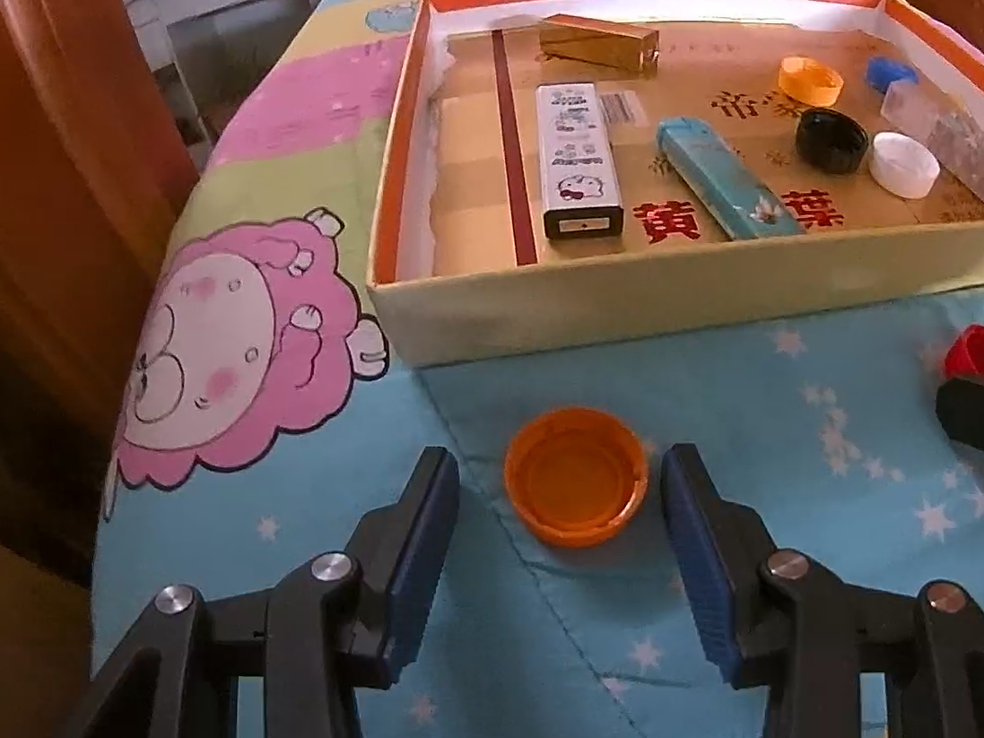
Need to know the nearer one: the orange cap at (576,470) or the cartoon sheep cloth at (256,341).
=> the orange cap
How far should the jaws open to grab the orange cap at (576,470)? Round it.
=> 3 cm
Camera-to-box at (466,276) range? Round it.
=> 12 cm
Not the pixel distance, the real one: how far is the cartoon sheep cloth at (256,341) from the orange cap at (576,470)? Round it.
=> 11 cm
